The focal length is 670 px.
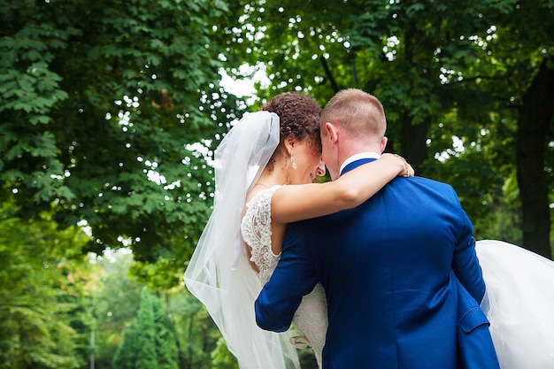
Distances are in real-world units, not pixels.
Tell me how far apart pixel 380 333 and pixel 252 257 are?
731 mm

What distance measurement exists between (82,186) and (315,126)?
21.4 feet

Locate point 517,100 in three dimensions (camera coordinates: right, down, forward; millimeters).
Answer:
(4852, -1698, 13500)

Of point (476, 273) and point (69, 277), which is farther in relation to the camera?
point (69, 277)

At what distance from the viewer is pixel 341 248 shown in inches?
98.0

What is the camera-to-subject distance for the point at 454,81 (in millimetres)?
12227

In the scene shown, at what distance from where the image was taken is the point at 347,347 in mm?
2549

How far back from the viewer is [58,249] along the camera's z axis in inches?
537

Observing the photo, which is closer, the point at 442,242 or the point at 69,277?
the point at 442,242

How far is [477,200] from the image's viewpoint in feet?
40.3

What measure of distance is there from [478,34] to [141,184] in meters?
5.44

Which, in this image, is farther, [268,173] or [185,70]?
[185,70]

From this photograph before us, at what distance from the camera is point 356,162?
263 centimetres

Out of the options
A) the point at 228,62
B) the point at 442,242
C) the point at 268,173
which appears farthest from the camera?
the point at 228,62

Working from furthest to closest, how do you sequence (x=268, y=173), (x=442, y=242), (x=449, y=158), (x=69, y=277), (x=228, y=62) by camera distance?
(x=69, y=277), (x=449, y=158), (x=228, y=62), (x=268, y=173), (x=442, y=242)

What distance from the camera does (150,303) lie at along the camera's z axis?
47906 mm

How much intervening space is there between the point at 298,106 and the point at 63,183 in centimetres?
649

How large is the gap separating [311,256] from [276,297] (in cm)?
22

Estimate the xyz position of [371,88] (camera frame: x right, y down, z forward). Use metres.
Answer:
(1.67, -1.71, 11.83)

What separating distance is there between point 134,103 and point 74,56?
120 centimetres

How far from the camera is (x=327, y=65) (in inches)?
527

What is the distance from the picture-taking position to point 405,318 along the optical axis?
244cm

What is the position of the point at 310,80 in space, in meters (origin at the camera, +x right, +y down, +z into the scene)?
(0.69, -2.15, 13.88)
